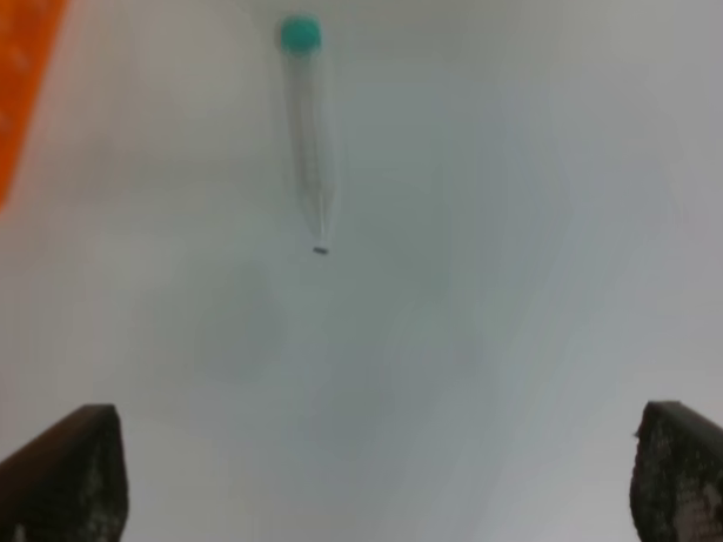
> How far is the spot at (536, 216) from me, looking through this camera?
That's 38 cm.
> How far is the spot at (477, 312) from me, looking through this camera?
That's 36 cm.
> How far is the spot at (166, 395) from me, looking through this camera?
That's 35 cm.
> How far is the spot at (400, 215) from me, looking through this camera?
That's 37 cm.
